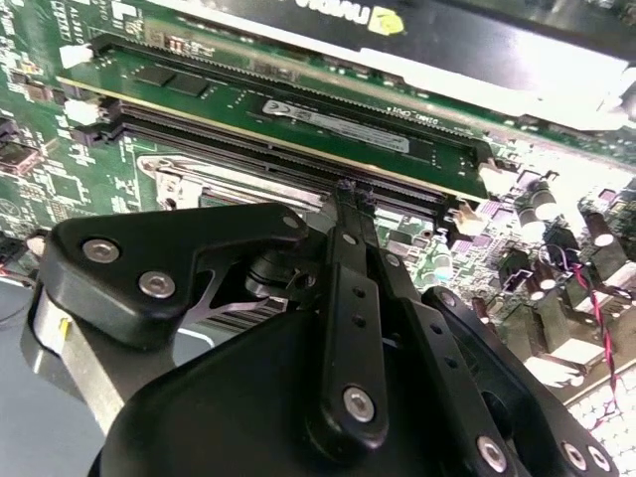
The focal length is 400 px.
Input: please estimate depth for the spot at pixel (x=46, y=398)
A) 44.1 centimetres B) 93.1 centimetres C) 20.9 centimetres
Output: C) 20.9 centimetres
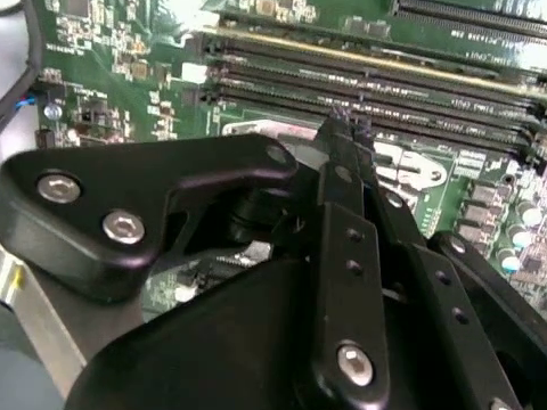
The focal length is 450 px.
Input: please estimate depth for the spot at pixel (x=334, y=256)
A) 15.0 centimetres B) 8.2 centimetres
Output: B) 8.2 centimetres
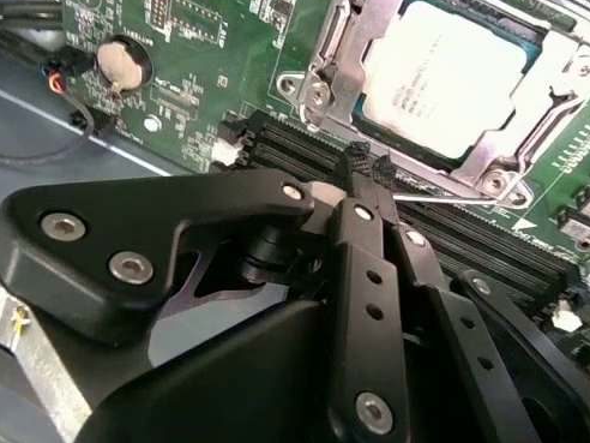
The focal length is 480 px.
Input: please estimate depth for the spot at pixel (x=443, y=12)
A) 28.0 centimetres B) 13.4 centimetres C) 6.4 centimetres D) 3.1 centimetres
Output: B) 13.4 centimetres
